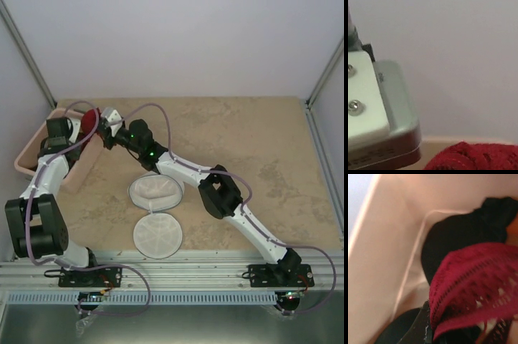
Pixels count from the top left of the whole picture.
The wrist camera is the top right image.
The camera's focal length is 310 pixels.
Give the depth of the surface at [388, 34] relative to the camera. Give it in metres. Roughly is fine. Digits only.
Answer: 0.38
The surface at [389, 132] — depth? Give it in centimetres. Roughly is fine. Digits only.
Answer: 11
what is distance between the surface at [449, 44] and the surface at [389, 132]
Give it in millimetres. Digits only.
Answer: 314
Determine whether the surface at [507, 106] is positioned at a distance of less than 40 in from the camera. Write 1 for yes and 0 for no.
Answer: 1
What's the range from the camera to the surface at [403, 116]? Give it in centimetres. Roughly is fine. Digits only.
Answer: 11
